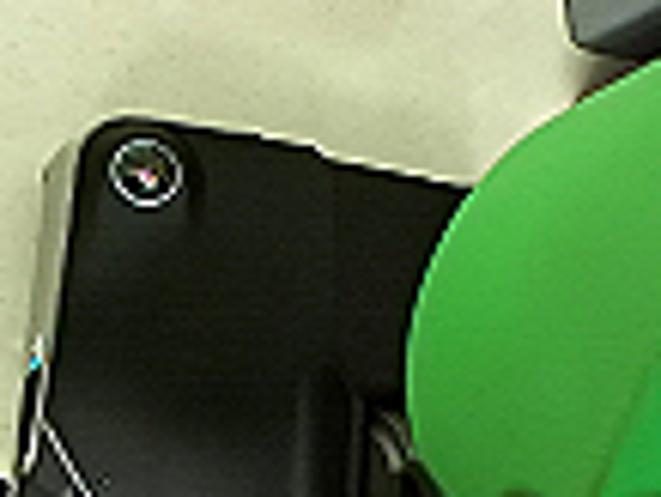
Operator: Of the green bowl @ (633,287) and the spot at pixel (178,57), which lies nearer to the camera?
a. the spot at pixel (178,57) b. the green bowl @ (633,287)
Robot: b.
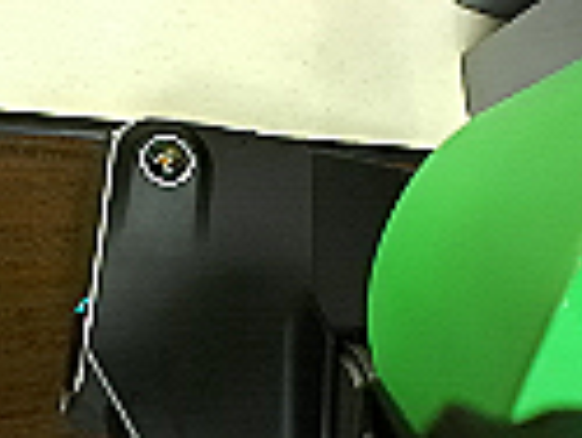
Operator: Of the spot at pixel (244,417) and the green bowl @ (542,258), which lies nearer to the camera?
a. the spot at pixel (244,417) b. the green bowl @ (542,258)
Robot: b.
